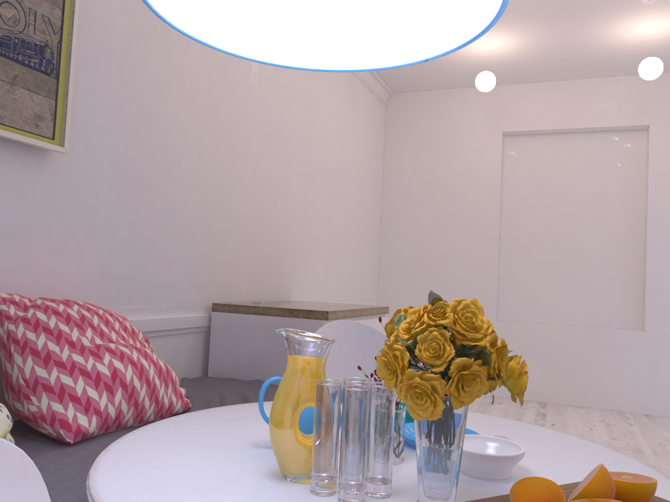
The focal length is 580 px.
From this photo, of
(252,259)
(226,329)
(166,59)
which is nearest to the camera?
(166,59)

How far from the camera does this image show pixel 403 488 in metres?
1.02

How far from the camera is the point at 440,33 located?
3.47ft

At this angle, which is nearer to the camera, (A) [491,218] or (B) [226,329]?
(B) [226,329]

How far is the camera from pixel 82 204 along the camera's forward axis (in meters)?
2.25

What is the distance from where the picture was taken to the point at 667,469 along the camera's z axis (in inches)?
132

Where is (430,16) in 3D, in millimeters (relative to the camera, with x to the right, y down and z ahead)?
(177, -432, 1069)

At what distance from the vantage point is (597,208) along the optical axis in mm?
5255

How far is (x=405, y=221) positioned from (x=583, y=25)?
2324mm

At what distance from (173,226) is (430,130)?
11.8ft

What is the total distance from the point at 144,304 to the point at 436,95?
4.06 meters

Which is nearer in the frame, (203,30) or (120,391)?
(203,30)

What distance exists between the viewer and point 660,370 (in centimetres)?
487

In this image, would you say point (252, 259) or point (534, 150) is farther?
point (534, 150)

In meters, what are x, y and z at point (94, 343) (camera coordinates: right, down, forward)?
(-0.76, 0.29, 1.84)

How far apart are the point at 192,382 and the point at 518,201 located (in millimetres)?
3850

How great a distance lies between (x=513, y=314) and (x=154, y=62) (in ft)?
13.3

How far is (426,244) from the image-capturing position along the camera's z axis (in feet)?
18.6

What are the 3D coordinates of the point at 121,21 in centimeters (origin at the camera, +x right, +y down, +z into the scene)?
(-89, -95, 241)

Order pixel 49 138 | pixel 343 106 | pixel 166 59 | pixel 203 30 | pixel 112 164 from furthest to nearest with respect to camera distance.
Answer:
pixel 343 106
pixel 166 59
pixel 112 164
pixel 49 138
pixel 203 30

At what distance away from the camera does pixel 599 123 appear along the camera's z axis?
517 centimetres

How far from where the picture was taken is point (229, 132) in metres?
3.21

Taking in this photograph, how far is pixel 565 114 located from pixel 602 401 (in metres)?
2.57
